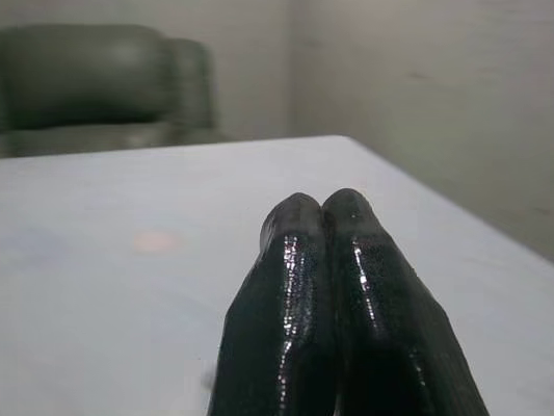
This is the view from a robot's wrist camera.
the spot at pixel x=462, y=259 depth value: 39.7 cm
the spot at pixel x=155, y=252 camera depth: 41.5 cm
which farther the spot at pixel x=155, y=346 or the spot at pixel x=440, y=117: The spot at pixel x=440, y=117
